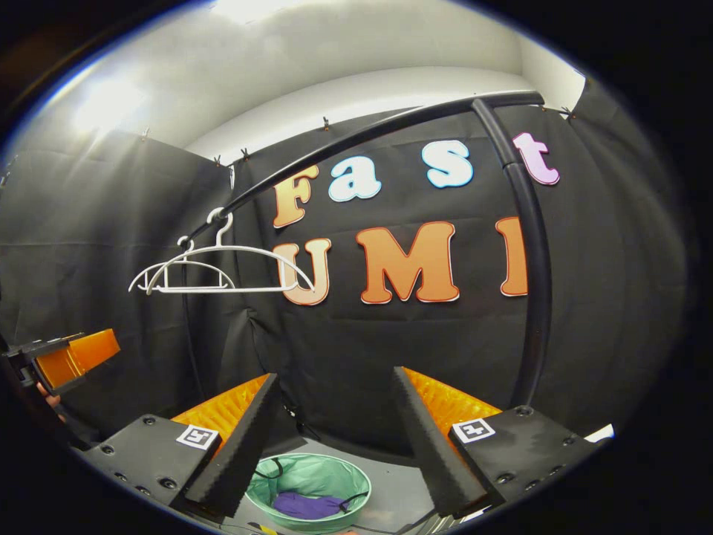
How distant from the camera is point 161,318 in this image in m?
0.752

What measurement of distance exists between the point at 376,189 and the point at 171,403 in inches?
55.65

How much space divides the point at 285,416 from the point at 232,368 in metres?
0.435

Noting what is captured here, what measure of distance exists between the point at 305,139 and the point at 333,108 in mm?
891

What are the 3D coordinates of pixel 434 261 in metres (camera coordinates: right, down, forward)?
(0.294, -0.027, 0.858)

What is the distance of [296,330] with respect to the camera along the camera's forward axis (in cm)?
108.2

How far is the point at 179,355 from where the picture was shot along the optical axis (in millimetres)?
769

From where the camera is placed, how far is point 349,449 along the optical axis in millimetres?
894

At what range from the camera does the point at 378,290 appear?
929 millimetres

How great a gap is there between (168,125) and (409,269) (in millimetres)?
3352

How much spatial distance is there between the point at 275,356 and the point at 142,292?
0.778 metres

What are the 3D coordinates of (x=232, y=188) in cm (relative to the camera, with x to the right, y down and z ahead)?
(-79.7, -60.0, 133.6)

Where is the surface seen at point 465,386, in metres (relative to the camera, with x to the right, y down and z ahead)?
(0.436, 0.513, 0.749)

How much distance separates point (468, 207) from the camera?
0.830 m

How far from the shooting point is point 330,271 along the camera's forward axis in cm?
102.1

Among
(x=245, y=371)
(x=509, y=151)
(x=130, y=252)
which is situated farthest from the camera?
(x=245, y=371)

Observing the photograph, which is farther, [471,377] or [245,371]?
[245,371]

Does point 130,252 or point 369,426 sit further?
point 369,426

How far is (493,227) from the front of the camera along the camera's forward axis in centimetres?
78.9

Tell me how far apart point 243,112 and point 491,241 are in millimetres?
3065

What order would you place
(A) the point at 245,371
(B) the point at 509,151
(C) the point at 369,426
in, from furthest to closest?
(A) the point at 245,371 → (C) the point at 369,426 → (B) the point at 509,151

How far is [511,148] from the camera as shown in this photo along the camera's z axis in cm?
15.0
